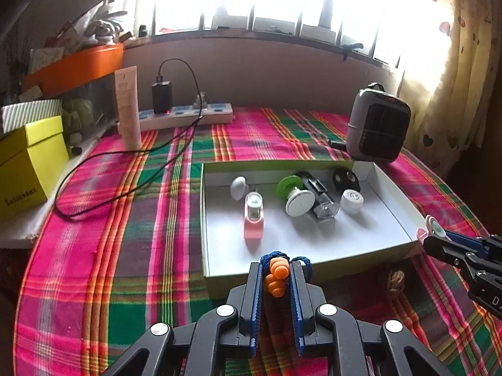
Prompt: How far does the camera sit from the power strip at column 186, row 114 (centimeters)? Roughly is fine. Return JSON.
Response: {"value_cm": 38}

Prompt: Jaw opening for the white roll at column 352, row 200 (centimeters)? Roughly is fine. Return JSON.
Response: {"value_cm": 3}

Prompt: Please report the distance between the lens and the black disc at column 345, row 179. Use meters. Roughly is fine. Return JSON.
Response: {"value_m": 0.27}

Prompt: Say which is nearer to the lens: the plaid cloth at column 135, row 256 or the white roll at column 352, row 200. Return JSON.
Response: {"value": "plaid cloth"}

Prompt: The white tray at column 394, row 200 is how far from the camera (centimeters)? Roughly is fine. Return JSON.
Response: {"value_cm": 26}

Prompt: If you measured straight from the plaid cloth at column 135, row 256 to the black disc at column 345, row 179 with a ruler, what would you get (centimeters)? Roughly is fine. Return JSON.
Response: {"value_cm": 26}

